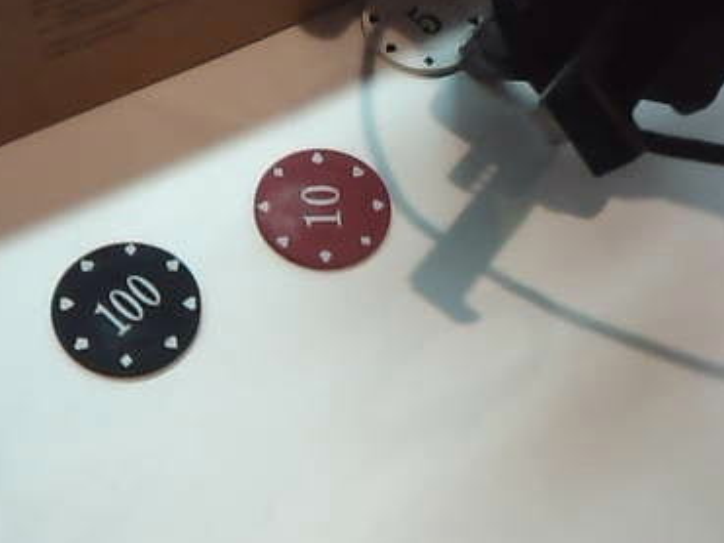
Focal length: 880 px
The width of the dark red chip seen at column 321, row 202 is 3.8 cm.
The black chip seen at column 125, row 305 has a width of 3.8 cm.
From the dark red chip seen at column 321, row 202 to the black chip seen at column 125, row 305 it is 6.2 cm.
